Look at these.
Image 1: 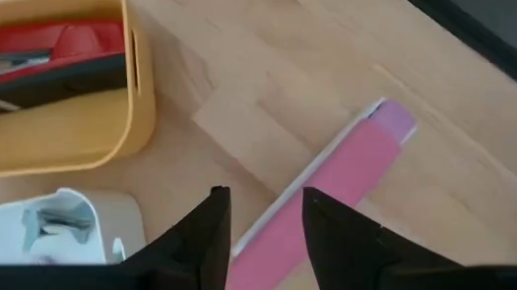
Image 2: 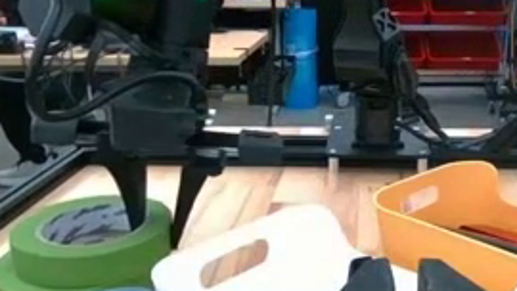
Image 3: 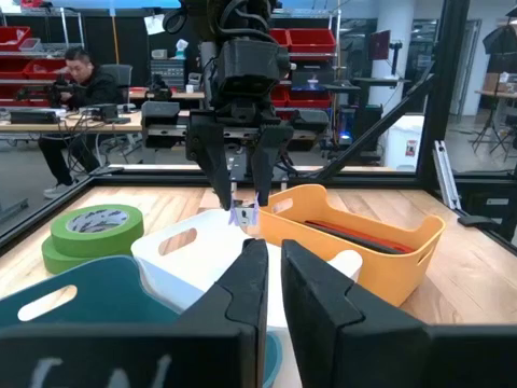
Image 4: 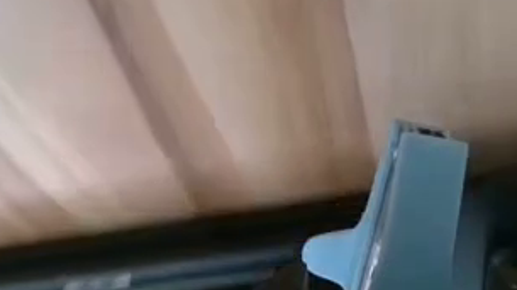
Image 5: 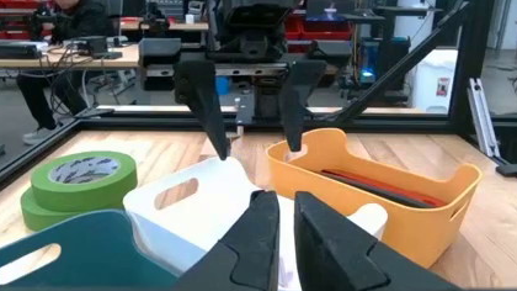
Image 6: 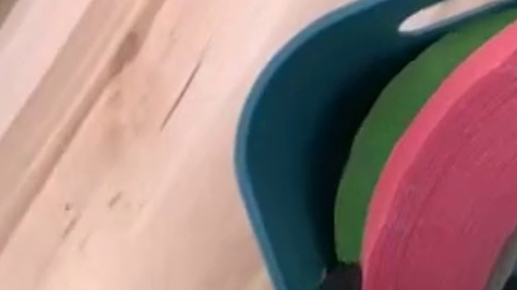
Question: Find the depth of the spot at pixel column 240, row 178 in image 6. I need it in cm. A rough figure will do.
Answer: 14

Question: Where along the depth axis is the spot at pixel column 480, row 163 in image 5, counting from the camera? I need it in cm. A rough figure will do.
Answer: 63

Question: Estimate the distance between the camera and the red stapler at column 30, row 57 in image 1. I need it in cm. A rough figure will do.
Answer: 25

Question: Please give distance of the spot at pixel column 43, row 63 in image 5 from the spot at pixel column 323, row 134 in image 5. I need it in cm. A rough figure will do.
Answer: 192

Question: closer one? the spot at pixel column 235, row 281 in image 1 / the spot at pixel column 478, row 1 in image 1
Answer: spot at pixel column 235, row 281 in image 1

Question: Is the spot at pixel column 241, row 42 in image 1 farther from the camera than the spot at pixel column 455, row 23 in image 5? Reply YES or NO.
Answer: NO

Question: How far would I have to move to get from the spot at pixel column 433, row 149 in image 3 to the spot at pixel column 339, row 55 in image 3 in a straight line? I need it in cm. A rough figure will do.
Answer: 364

